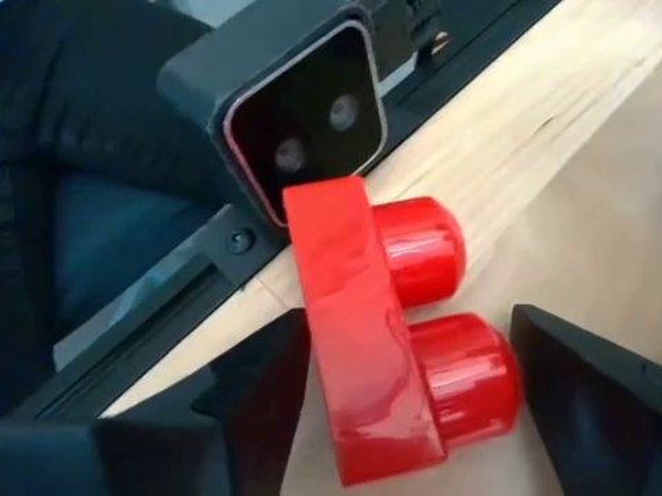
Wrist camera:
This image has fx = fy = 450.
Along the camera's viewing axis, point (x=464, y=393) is 3 inches out.
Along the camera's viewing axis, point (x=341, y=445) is 3 inches out.
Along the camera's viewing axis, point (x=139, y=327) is 5 inches out.
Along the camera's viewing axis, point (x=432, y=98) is 6 inches out.
